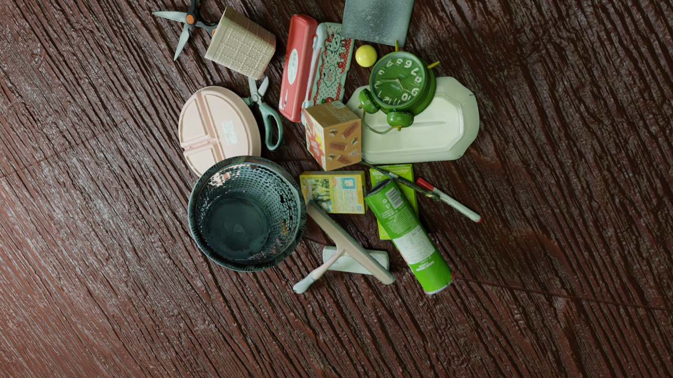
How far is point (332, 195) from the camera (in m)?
1.004
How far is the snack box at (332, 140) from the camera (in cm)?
92.0
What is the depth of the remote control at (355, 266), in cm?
106.5
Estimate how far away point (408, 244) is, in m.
0.906
